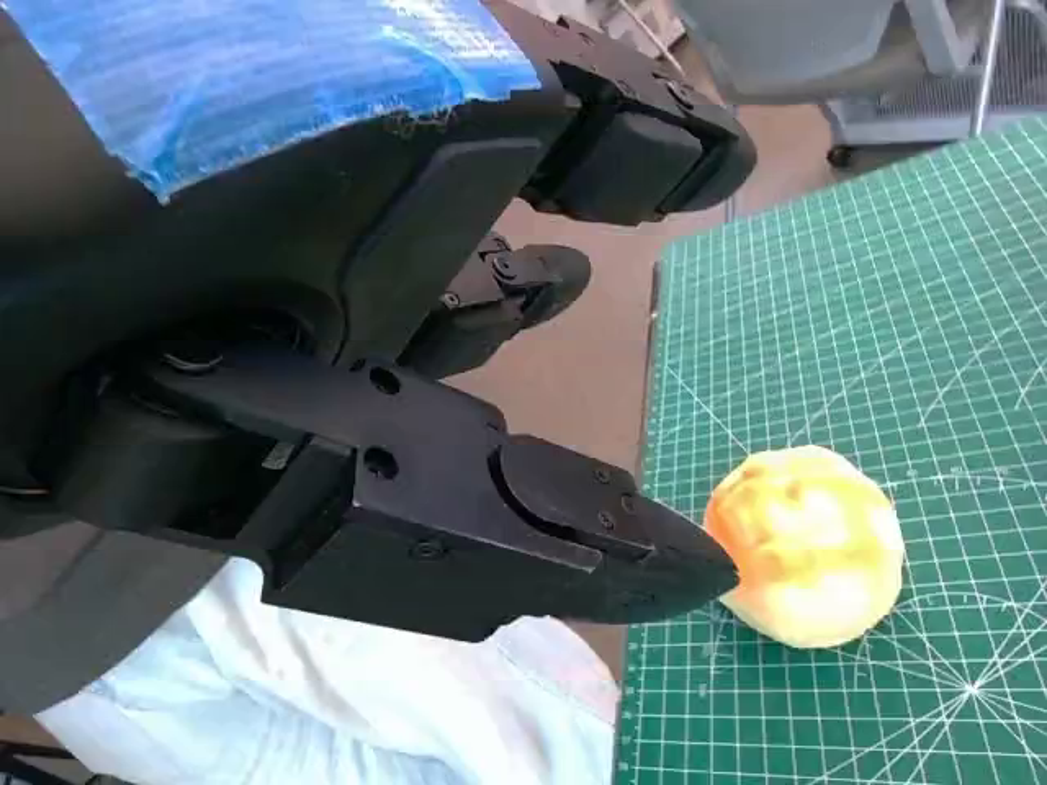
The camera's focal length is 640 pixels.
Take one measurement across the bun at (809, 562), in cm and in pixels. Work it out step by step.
Actual size ≈ 7.6 cm
Opposite edges: (785, 448), (828, 646)
Size in the image = √((828 − 785)² + (646 − 448)²) = 203 px
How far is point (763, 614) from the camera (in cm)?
22.1
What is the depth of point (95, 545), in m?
0.300
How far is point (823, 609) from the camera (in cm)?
21.2
